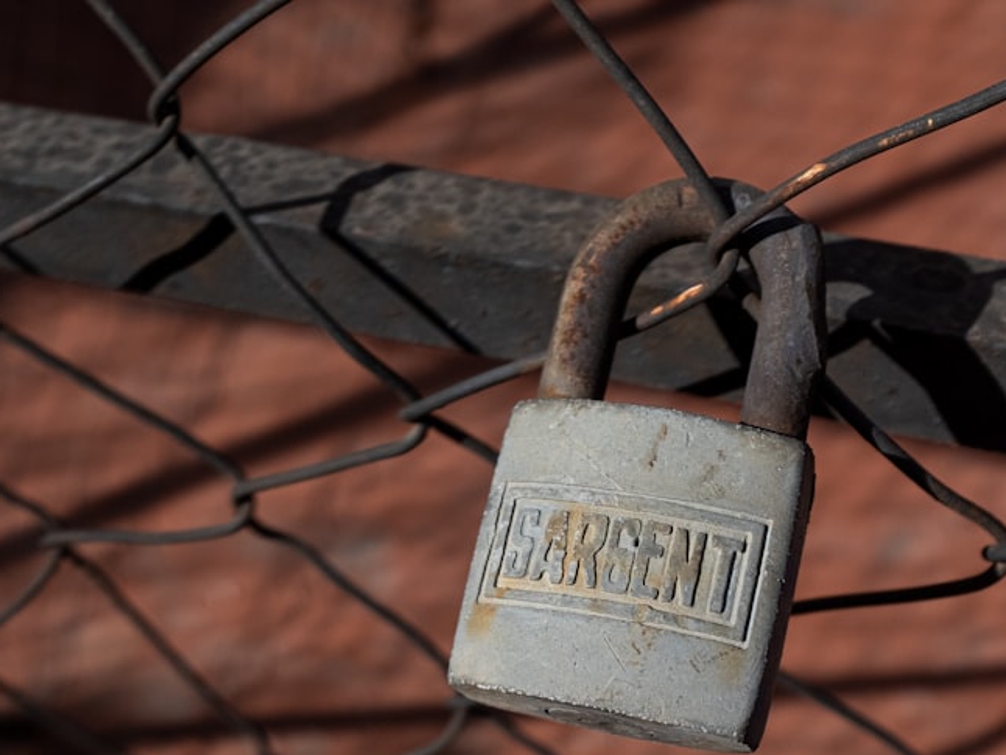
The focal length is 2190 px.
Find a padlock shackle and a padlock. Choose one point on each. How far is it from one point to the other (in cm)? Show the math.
Padlock shackle: at (675, 228), depth ≈ 31.5 cm
Padlock: at (650, 508), depth ≈ 30.2 cm
Difference across the image ≈ 4.1 cm
Depth difference = 31.5 - 30.2 = 1.3 cm
Straight-line distance = √(difference across the image² + depth difference²) = √(4.1² + 1.3²) = 4.3 cm
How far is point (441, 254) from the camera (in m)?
0.335
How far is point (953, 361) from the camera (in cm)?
31.9
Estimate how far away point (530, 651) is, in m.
0.305
